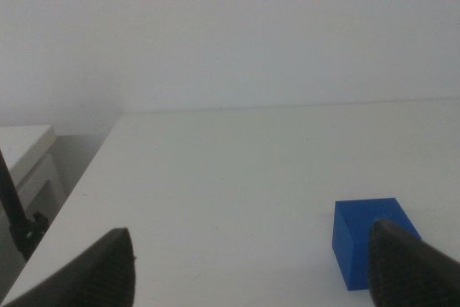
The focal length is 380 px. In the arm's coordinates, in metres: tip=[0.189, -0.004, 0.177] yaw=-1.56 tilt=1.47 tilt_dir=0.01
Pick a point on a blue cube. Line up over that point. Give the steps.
Blue cube: at (358, 213)
Going straight down, the gripper lands: below the image
Gap right in the image ≈ 0.083 m
Gap up in the image ≈ 0.156 m
Image right, in the arm's axes = (cos(yaw), sin(yaw)) = (cos(-1.56), sin(-1.56)) = (0.011, -1.000)
Image up, in the arm's axes = (-sin(yaw), cos(yaw)) = (1.000, 0.011)
Move = gap right × image right + gap up × image up = 0.083 × (0.011, -1.000) + 0.156 × (1.000, 0.011) = (0.157, -0.081) m
Target = tip + move = (0.189, -0.004) + (0.157, -0.081) = (0.346, -0.085) m
Distance to move = √(0.157² + (-0.081)²) = 0.177 m
Lined up before moving (within 0.02 m)? 0.177 ≥ 0.02, so no
